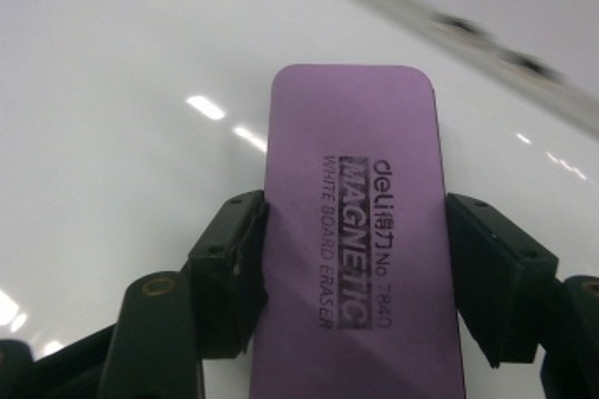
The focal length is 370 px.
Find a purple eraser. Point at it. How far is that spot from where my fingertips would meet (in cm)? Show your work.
Where the fingertips would meet: pixel (346, 223), depth ≈ 11.2 cm
Purple eraser: pixel (355, 342), depth ≈ 8.0 cm
Forward = object depth - fingertip depth = 8.0 - 11.2 = -3.2 cm
Right of the fingertips ≈ 0.0 cm
Down from the fingertips ≈ 2.4 cm
Distance = √(forward² + right² + down²) = √((-3.2)² + 0.0² + 2.4²) = 4.0 cm
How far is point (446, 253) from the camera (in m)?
0.09
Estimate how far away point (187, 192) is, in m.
0.13
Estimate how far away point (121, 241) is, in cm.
11.9
